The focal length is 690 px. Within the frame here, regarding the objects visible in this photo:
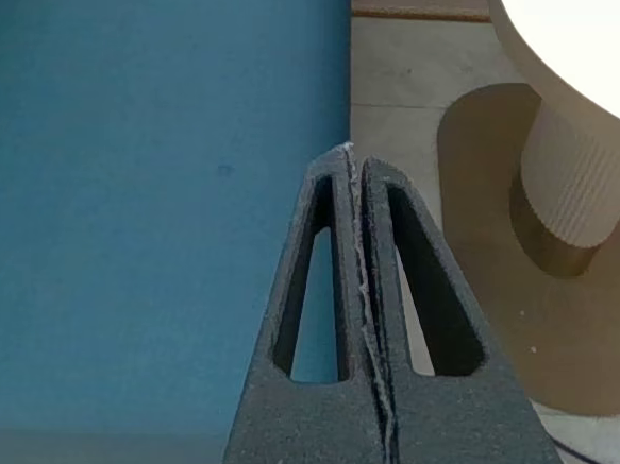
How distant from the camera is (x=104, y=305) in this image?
0.623 m

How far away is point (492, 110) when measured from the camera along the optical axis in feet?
4.531

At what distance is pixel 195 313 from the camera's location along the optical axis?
0.620 meters

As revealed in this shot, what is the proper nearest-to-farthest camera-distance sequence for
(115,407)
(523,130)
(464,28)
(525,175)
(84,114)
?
(115,407) → (84,114) → (525,175) → (523,130) → (464,28)

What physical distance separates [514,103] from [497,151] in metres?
0.142

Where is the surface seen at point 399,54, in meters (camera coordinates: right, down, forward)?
(0.194, -0.388, 1.498)

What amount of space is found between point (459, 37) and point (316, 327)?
3.590ft

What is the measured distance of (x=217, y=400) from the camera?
0.576m

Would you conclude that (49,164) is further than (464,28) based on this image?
No

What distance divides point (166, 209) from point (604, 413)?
72.0 cm

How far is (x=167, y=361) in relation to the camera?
592 millimetres

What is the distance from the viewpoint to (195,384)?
58.3cm

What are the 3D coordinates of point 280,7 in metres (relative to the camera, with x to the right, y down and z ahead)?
(-0.039, -0.295, 0.896)

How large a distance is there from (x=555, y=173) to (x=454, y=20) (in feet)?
2.286

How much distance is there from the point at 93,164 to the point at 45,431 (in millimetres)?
281

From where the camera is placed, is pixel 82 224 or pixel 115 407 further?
pixel 82 224

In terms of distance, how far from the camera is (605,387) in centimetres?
104.6

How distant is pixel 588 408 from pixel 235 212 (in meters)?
0.647

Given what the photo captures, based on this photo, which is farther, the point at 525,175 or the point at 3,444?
the point at 525,175

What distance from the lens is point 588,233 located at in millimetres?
1049

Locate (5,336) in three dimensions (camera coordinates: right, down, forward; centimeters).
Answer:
(-26.8, 9.2, 60.6)

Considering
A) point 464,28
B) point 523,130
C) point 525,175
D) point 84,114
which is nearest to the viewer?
point 84,114

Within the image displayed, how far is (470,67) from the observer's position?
4.836 feet
